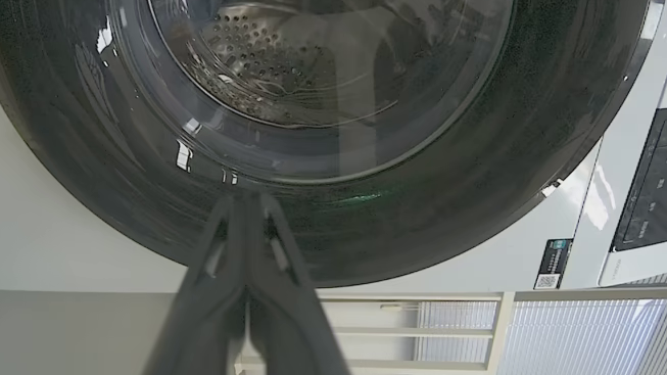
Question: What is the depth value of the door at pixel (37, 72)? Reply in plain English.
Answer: It's roughly 31.0 cm from the lens.

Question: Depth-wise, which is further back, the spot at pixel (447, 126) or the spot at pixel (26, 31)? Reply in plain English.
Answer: The more distant is the spot at pixel (447, 126).

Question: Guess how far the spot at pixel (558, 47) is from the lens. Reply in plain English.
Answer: I'd estimate 32.7 cm.

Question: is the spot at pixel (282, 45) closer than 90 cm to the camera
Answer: Yes

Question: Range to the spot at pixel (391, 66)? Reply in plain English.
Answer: Estimated at 37.0 cm.

